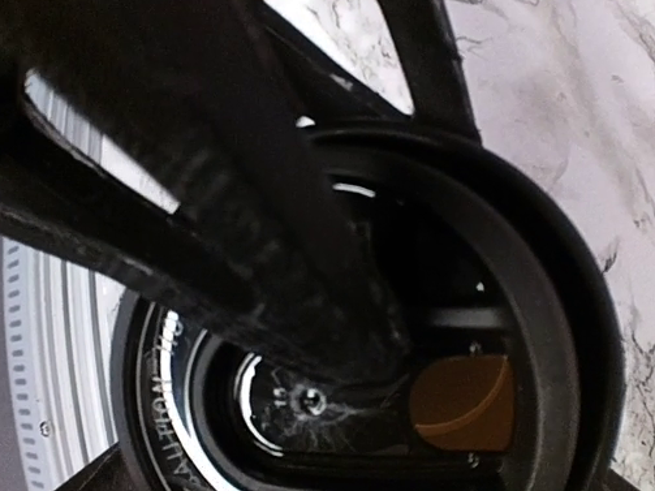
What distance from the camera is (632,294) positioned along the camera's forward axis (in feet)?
0.470

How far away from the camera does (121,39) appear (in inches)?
0.92

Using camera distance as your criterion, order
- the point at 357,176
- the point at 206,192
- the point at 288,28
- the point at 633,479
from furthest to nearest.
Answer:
the point at 633,479
the point at 288,28
the point at 357,176
the point at 206,192

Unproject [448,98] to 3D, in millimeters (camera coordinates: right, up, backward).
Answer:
(21, 26, -74)

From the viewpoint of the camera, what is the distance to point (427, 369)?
5.4 centimetres

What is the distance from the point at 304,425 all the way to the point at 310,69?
66 mm

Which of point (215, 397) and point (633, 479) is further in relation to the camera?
point (633, 479)

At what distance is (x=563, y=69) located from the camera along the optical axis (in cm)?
16.4

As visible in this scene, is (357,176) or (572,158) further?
(572,158)

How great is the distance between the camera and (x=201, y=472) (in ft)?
0.203

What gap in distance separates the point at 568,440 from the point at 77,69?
0.196ft

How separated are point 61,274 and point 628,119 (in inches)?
12.59

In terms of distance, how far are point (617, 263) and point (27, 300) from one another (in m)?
0.344

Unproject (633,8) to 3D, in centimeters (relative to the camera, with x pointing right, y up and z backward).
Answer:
(14.1, 11.0, -15.4)

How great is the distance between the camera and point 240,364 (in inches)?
2.50

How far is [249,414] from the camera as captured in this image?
0.062 metres

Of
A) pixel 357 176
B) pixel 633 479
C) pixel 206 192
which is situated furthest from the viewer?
pixel 633 479

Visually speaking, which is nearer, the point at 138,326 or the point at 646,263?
the point at 138,326

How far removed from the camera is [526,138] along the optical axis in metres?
0.166

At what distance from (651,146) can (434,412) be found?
0.162 metres

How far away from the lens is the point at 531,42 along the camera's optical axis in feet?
0.558

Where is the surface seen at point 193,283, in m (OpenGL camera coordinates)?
(-0.015, -0.004, -0.049)
